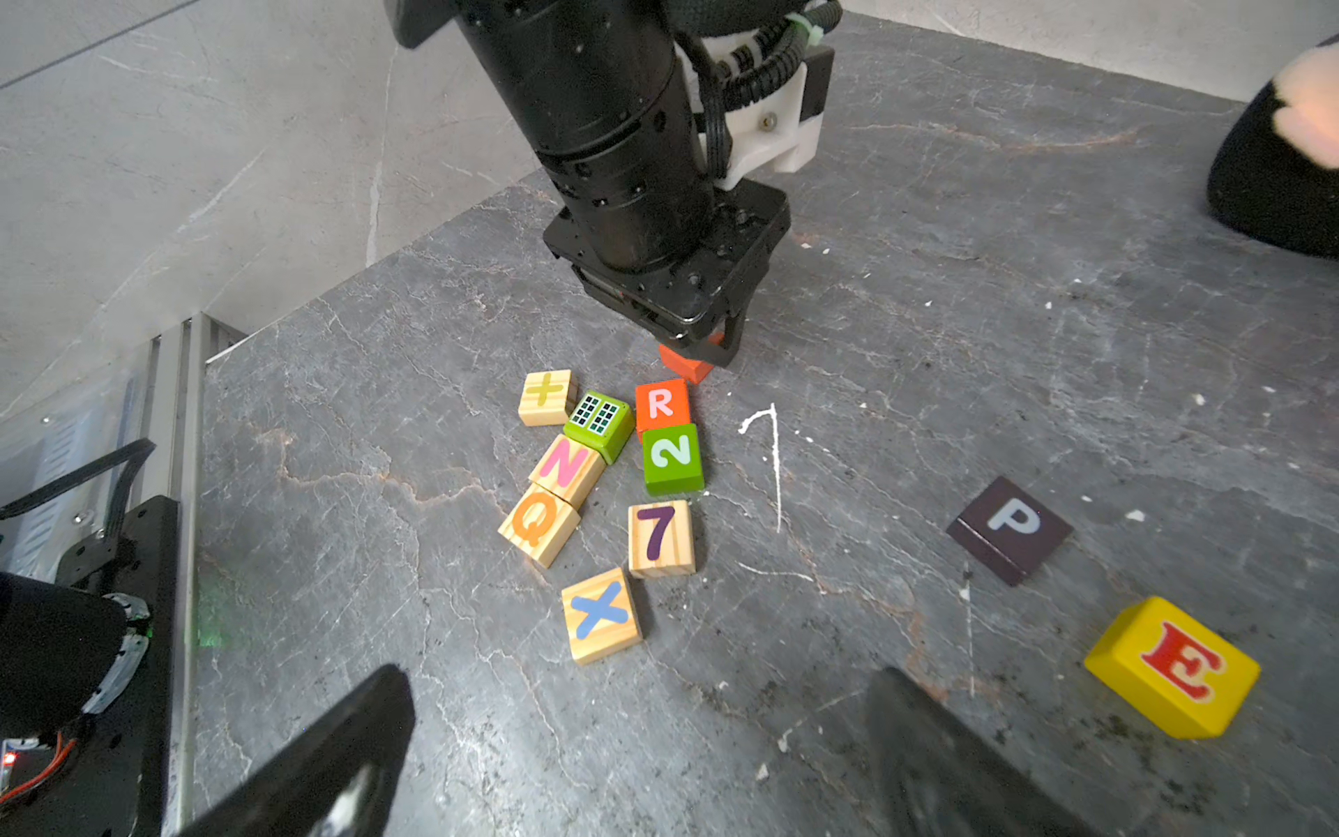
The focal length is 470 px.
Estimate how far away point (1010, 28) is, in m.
0.414
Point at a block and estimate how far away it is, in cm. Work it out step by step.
Location: (602, 626)
Opposite edges: (566, 624), (633, 608)
Span in the image = √((633 - 566)² + (624 - 608)²) = 69 px
Actual span ≈ 3.0 cm
Depth = focal length × actual span / span in the image = 470 × 3.0 / 69 = 20.4 cm
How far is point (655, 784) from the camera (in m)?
0.182
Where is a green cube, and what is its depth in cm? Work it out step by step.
Location: (671, 451)
Opposite edges: (668, 427), (676, 492)
Span in the image = √((676 - 668)² + (492 - 427)²) = 65 px
Actual span ≈ 3.2 cm
Depth = focal length × actual span / span in the image = 470 × 3.2 / 65 = 23.1 cm
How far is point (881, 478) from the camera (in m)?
0.226
